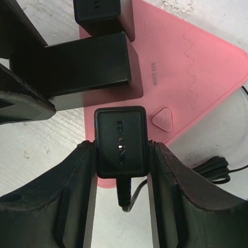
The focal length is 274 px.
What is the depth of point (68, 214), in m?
0.080
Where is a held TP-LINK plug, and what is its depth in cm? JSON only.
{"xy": [121, 135], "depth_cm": 13.4}
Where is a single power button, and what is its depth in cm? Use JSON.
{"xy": [163, 118], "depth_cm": 18.2}
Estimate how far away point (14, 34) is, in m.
0.147
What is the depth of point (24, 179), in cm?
25.6
